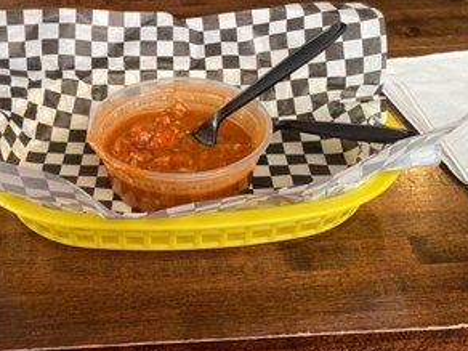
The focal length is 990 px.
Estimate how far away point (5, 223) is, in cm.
56.6
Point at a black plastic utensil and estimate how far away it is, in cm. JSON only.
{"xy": [268, 82], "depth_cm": 59.7}
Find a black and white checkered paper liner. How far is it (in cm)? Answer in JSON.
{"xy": [161, 47], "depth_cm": 67.6}
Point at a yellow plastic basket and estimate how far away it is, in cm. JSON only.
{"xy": [197, 225], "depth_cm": 53.1}
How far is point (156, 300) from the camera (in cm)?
51.4
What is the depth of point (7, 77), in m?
0.67
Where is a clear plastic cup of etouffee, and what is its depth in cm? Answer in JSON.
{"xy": [175, 180], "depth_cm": 54.0}
